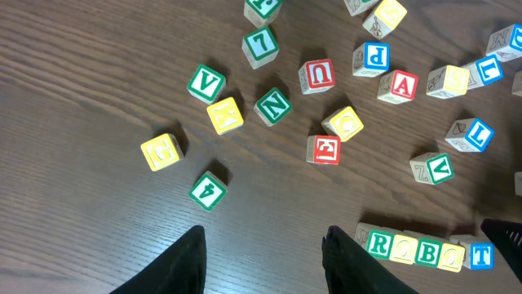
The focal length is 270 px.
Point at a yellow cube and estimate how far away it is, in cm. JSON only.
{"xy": [404, 244], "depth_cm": 29.8}
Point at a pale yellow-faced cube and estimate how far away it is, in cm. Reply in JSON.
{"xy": [223, 110], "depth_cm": 27.5}
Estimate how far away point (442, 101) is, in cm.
33.8
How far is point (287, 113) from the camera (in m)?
0.28
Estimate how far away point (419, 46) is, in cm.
33.4
